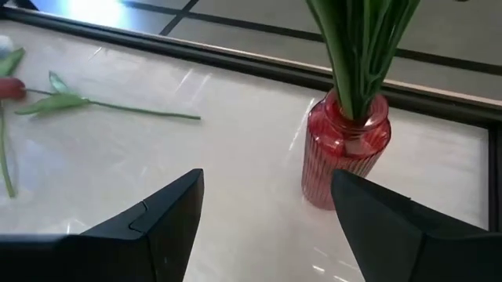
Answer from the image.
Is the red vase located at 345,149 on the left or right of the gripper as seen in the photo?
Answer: Right.
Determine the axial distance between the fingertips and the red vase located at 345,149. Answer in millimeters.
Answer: Roughly 41mm.
